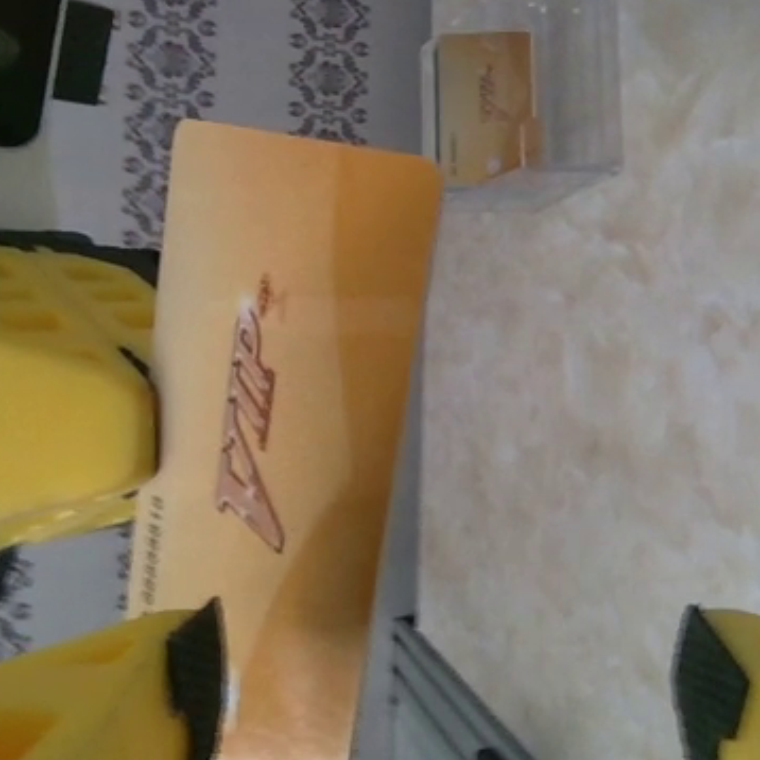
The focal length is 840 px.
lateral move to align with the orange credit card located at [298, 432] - Left: 2 centimetres.
